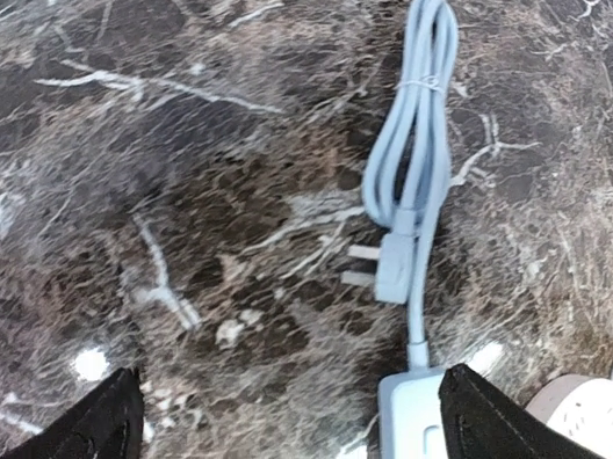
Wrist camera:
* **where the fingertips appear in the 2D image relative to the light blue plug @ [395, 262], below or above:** below
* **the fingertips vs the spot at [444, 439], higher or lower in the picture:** higher
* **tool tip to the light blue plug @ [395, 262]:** 4.4 inches
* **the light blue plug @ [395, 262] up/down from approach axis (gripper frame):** 1.0 inches down
